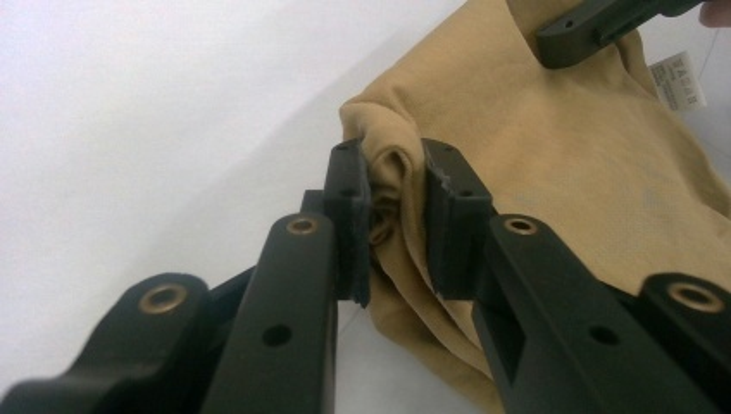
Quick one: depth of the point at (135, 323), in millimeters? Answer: Somewhere near 55mm.
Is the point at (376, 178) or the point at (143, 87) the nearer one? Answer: The point at (376, 178) is closer to the camera.
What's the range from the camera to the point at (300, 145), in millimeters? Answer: Roughly 181mm from the viewpoint.
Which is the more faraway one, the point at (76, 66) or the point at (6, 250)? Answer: The point at (76, 66), by depth.
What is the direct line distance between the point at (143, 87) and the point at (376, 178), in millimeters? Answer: ~145mm
